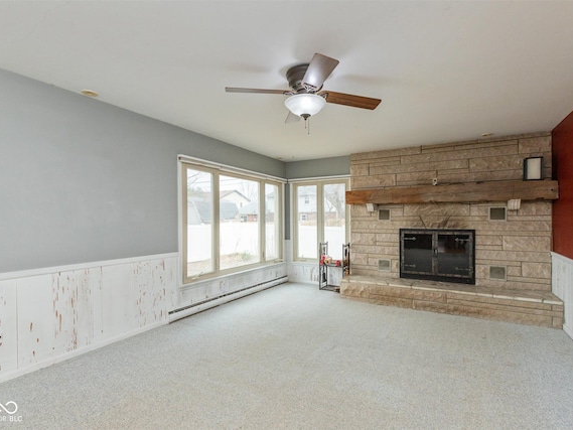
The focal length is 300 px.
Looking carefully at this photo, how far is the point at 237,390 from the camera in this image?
2308 mm

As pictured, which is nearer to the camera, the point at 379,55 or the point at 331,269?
the point at 379,55

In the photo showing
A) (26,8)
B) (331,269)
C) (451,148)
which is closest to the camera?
(26,8)

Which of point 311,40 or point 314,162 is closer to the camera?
point 311,40

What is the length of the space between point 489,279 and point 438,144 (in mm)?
2153

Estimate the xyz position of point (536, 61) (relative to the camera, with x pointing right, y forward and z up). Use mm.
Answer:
(1855, 2170, 1135)

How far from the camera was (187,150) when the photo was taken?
13.3 feet

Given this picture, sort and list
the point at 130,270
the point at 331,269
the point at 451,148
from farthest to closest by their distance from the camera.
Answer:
the point at 331,269 → the point at 451,148 → the point at 130,270

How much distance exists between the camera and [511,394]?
7.13 feet

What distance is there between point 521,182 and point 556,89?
5.14ft

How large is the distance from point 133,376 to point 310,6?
9.79 feet

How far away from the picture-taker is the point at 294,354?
9.44ft

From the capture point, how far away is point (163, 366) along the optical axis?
107 inches

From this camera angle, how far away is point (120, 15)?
1.76m

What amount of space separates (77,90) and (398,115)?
127 inches

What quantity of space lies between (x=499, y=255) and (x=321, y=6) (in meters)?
4.23

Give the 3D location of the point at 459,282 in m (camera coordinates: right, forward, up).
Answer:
(2.62, 4.45, -1.02)

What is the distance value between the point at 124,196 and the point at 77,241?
25.0 inches

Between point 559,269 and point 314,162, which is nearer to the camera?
point 559,269

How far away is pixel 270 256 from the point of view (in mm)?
5820

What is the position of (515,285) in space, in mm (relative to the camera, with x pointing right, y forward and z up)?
(3208, 4107, -988)

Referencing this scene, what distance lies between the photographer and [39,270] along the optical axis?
8.78 feet

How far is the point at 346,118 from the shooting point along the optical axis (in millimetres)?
3467
